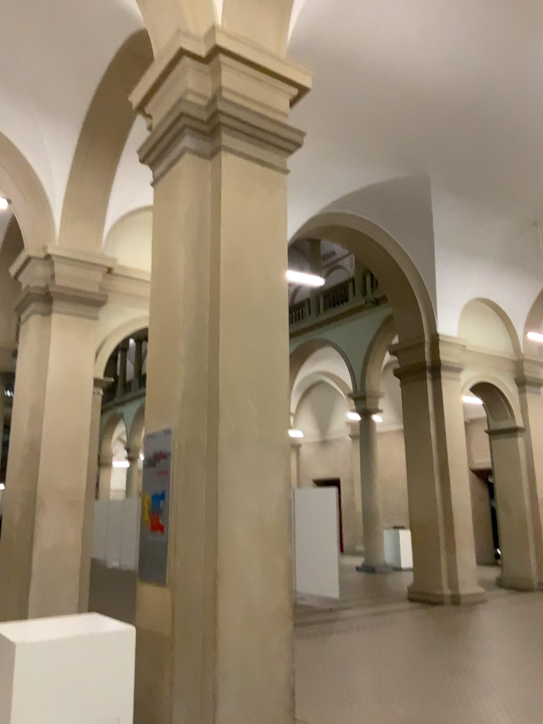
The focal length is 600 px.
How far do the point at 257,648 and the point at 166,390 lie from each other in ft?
5.32

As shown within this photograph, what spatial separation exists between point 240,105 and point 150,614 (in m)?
3.37

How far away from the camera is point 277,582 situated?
3590 mm

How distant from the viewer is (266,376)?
3855 millimetres

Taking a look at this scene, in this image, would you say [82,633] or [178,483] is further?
[178,483]

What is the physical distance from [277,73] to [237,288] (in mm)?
1669

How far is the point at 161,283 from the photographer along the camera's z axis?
4.16m

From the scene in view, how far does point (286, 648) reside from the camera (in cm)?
355

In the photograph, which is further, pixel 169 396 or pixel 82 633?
pixel 169 396

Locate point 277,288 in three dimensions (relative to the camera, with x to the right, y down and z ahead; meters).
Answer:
(0.03, -0.48, 4.03)

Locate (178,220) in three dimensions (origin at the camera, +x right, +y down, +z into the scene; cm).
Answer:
(-65, -96, 415)

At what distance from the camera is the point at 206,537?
140 inches

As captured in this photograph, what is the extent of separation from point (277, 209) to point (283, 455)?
5.53ft

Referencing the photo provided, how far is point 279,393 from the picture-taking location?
12.8 feet

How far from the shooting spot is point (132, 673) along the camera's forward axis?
136 inches

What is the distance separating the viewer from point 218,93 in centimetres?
422

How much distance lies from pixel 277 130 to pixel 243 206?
67cm

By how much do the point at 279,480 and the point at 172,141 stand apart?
2469mm

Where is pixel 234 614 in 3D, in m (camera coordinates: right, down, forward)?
(-0.22, 1.44, 3.43)

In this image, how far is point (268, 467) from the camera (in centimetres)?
372
